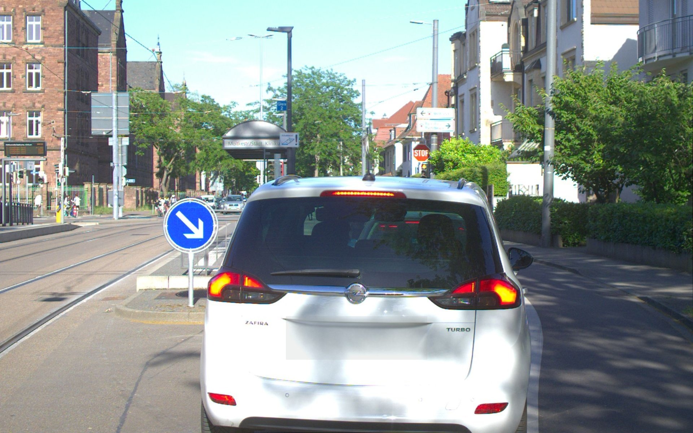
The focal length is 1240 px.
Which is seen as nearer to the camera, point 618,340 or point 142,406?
point 142,406

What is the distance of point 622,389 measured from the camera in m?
10.2

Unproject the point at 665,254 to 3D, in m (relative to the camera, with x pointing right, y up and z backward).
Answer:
(6.70, -0.87, -25.83)

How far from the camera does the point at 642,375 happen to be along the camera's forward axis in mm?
11001

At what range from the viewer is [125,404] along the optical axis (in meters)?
8.92

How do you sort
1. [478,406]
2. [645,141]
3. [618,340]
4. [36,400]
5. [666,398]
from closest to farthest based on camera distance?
[478,406] < [36,400] < [666,398] < [618,340] < [645,141]

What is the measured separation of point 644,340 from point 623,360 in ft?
5.41

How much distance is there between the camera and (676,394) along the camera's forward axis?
1016 cm

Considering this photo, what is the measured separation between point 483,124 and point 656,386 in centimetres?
6030

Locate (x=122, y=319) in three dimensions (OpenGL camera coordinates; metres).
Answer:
(-2.65, -1.28, -14.79)

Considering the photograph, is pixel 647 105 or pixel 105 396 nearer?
pixel 105 396

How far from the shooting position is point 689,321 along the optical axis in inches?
622

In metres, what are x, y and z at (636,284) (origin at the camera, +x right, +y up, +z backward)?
(5.11, -1.26, -21.67)

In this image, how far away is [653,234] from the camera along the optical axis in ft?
86.7

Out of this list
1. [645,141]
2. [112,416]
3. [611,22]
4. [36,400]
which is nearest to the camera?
[112,416]

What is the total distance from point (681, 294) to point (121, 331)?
30.1ft

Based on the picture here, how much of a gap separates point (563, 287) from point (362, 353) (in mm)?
15218

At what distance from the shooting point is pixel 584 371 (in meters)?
11.2

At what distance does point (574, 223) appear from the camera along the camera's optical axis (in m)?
34.1

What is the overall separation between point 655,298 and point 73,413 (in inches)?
469

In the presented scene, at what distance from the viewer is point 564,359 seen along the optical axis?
12.1 meters

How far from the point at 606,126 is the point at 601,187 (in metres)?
7.03

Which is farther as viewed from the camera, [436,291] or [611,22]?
[611,22]
